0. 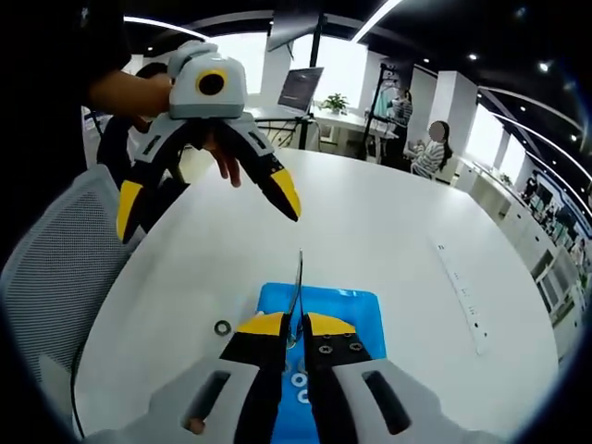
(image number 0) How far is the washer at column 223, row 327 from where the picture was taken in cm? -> Maybe 18.9 cm.
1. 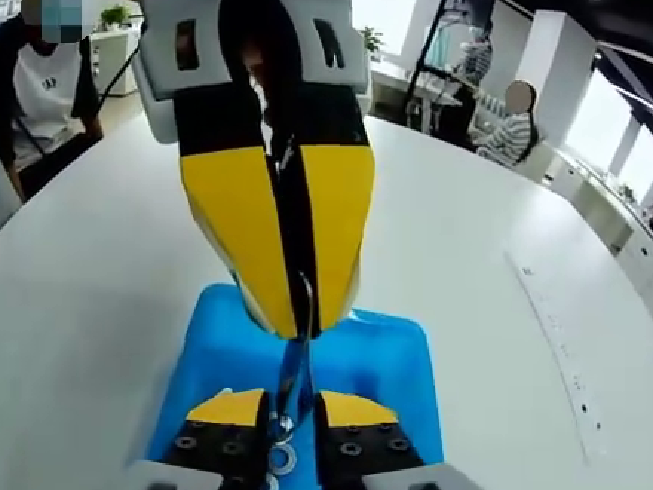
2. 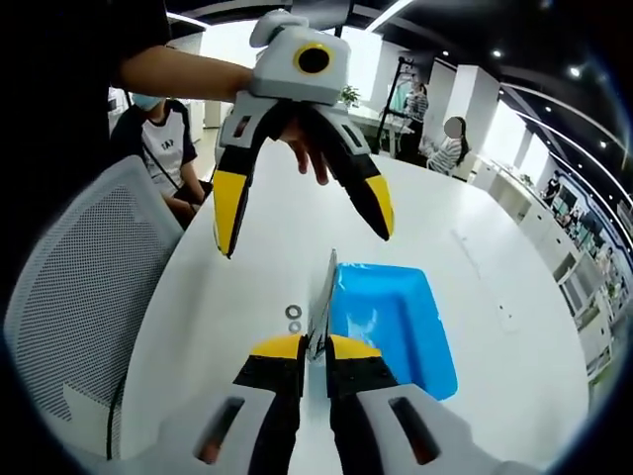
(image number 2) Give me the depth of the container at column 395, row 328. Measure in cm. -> It's 23.9 cm away.
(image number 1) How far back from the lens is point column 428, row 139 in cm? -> 70.0 cm, roughly.
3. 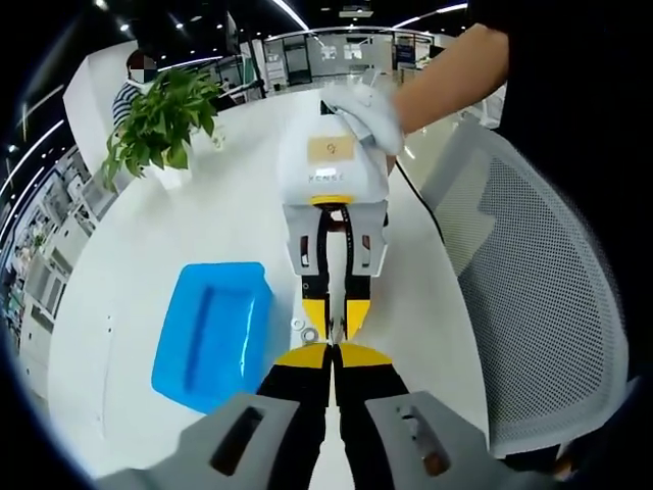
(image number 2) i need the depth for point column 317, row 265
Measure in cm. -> 30.2 cm from the camera.
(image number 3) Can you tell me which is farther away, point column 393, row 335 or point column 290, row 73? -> I'd go with point column 290, row 73.
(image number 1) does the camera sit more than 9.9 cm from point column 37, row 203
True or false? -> true
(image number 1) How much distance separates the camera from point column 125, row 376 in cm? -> 14.2 cm or so.
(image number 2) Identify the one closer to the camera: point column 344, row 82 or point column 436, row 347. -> That's point column 344, row 82.
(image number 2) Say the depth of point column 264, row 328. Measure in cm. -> Around 21.8 cm.
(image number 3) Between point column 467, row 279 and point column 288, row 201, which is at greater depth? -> Point column 467, row 279 is the farther one.
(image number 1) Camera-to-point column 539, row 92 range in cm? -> About 285.6 cm.
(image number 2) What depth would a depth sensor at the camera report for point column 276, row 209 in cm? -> The camera is 38.6 cm from point column 276, row 209.
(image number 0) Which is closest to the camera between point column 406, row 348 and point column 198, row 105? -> That would be point column 198, row 105.
